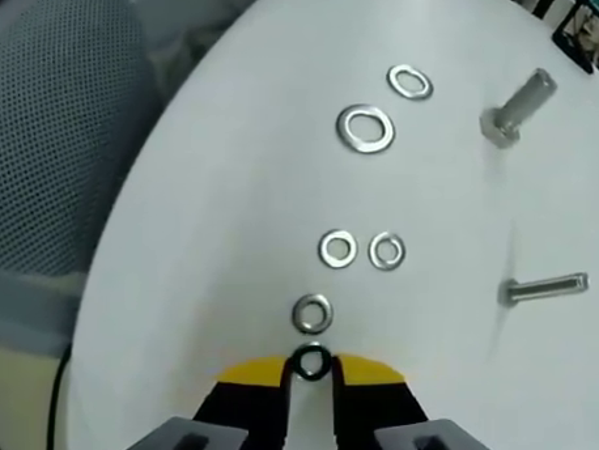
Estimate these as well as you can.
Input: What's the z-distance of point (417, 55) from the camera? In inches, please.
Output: About 7.0 inches
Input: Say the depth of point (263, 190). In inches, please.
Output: About 5.6 inches
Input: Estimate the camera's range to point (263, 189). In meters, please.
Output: About 0.143 meters
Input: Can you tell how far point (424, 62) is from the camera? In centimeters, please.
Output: About 17.6 centimeters
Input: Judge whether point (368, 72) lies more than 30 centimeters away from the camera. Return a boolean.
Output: False
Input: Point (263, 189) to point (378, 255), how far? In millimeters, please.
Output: About 67 millimeters
